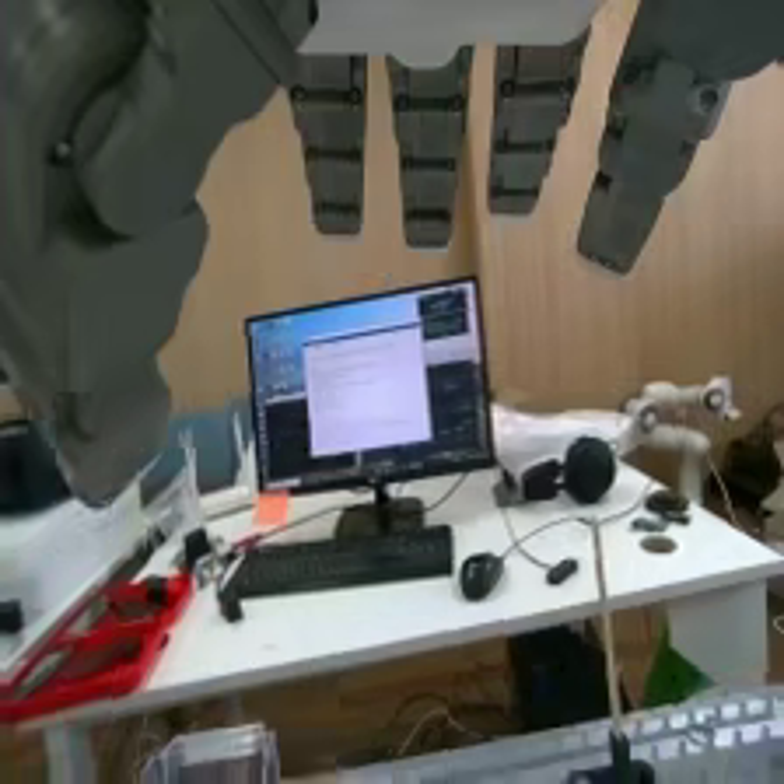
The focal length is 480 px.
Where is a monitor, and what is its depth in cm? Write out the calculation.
Location: (379, 390)
Edges: (255, 408), (485, 383)
Apparent size = sqrt((485 - 255)**2 + (408 - 383)**2) = 231 px
Real size ~ 52.1 cm
Depth = focal length * real size / apparent size = 480 * 52.1 / 231 = 108.3 cm
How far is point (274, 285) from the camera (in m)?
2.699
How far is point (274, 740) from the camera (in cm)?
39.8
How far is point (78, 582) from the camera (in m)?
1.024
